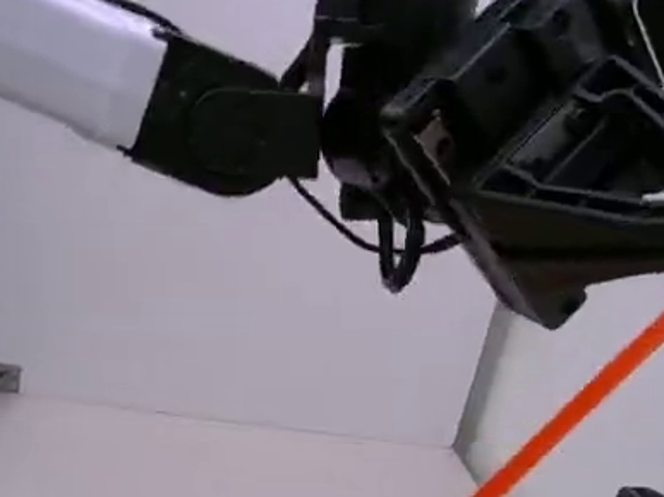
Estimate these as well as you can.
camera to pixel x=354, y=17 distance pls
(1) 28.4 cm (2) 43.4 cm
(1)
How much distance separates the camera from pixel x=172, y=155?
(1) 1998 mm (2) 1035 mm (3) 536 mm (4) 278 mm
(4)
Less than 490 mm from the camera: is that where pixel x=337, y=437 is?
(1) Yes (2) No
(2)
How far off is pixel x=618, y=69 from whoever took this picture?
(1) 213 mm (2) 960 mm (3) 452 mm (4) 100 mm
(1)
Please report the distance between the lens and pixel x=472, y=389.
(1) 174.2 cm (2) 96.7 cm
(2)
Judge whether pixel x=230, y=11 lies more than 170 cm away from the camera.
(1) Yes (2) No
(2)
